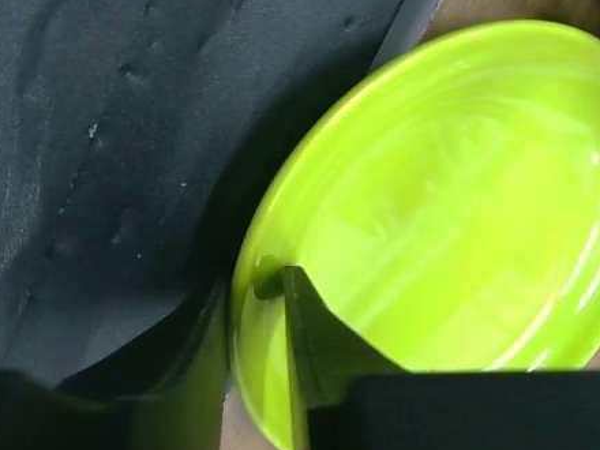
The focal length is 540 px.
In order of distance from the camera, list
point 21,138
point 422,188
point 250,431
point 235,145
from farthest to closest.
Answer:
point 250,431
point 422,188
point 235,145
point 21,138

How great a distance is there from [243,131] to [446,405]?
107 mm

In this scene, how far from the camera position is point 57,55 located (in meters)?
0.11

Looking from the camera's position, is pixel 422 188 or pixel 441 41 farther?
pixel 422 188

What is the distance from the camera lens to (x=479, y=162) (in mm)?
158

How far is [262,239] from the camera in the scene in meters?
0.13

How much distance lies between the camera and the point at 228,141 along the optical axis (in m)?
0.13

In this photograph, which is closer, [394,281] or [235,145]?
[235,145]

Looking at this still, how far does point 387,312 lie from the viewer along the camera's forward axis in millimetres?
168

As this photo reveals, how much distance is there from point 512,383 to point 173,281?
4.62 inches

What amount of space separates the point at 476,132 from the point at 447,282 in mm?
49

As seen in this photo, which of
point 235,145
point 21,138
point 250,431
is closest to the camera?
point 21,138

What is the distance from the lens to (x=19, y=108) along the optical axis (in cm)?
10.9

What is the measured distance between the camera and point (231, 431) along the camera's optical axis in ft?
0.57

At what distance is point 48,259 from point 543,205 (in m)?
0.15

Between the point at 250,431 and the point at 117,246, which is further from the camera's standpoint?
the point at 250,431

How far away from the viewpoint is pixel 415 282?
16.8 centimetres

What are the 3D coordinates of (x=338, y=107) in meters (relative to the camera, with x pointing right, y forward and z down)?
(0.009, 0.120, -0.026)

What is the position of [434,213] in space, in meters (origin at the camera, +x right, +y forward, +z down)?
(0.039, 0.160, -0.003)

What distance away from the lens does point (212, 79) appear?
123 mm

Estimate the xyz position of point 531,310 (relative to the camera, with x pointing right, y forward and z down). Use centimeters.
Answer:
(8.1, 19.3, 3.0)

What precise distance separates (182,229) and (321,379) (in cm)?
7.3
